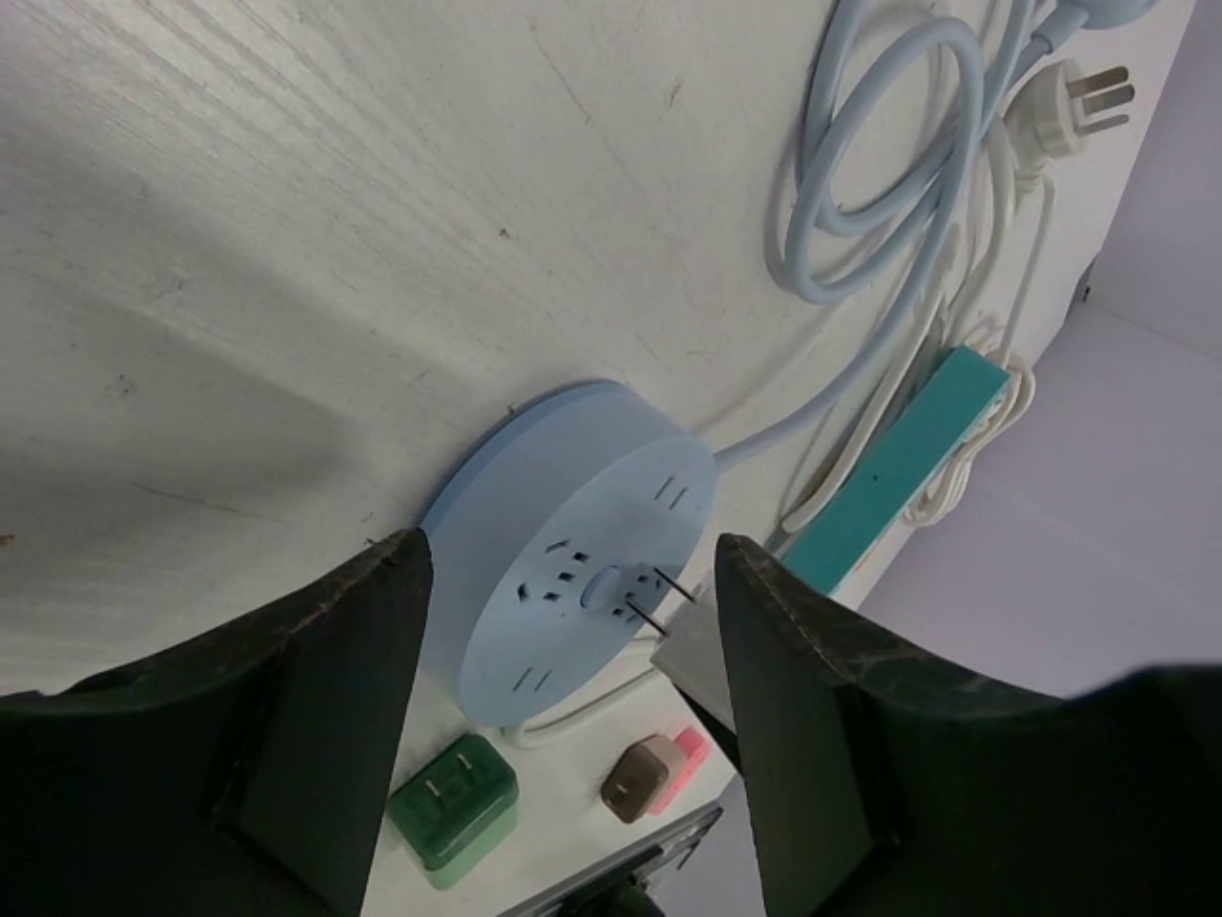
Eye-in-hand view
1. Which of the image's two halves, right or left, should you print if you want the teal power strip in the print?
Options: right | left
right
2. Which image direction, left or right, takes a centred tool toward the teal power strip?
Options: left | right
right
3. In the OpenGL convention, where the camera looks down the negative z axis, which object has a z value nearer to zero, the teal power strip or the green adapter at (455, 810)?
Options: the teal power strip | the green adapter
the green adapter
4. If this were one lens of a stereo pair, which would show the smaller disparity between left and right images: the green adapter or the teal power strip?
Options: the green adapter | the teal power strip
the teal power strip
